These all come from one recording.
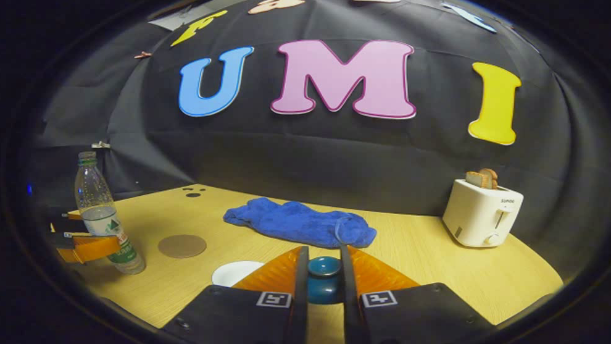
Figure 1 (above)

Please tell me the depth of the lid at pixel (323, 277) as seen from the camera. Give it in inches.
4.0
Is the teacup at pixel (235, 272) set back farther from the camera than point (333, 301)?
Yep.
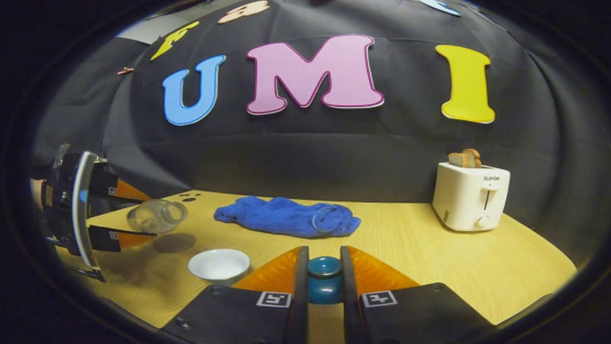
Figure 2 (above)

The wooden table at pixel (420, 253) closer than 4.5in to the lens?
Nope.
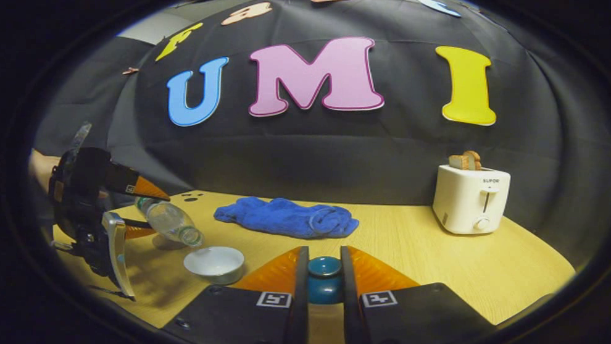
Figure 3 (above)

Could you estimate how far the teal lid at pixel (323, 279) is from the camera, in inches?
3.9
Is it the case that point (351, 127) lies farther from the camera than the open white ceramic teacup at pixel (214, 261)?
Yep.
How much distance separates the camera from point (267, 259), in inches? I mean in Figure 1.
10.5
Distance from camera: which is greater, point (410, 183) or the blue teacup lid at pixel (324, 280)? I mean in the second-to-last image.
point (410, 183)
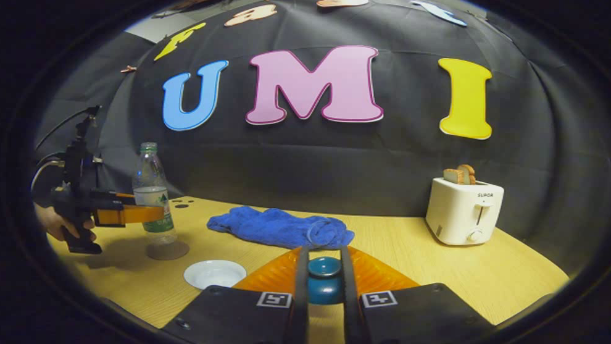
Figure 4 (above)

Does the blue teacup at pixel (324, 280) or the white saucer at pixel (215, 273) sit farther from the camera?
white saucer
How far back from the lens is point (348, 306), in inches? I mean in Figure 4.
2.3
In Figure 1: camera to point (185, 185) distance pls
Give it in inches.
27.1
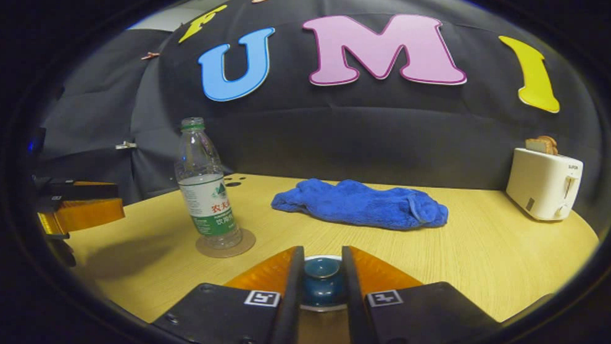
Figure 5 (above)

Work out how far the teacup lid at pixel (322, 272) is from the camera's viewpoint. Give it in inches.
4.0
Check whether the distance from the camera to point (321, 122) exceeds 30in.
Nope.
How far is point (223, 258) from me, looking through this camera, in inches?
8.1
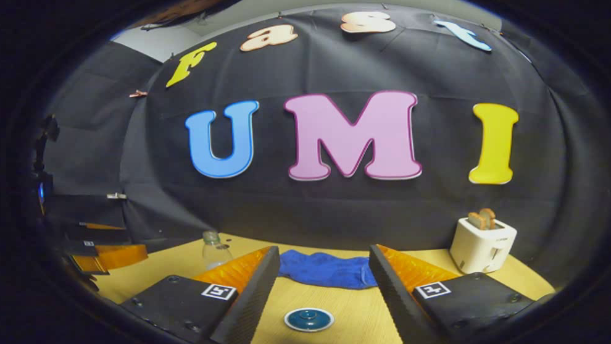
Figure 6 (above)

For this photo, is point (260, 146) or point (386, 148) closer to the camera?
point (386, 148)
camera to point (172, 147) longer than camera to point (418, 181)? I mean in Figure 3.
Yep.
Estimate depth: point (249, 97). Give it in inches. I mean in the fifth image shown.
20.2
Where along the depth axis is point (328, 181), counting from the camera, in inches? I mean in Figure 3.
20.7
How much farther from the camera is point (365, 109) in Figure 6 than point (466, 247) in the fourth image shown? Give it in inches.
8.1
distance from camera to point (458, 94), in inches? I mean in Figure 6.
14.0
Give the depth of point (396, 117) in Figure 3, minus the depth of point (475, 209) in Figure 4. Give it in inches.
7.0
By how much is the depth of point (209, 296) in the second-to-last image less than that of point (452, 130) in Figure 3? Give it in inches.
12.4
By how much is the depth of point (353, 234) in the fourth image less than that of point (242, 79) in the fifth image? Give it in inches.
5.1
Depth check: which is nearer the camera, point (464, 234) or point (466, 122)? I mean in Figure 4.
point (464, 234)
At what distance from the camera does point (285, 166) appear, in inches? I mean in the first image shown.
21.1
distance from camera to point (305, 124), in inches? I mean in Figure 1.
18.6
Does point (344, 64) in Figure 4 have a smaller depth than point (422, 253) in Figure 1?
Nope.
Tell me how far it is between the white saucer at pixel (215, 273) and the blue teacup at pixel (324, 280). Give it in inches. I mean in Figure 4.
7.6
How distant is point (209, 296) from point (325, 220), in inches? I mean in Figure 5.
10.6
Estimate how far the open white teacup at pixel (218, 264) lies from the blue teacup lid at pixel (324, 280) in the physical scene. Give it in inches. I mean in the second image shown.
7.4
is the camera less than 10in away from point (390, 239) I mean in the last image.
Nope.
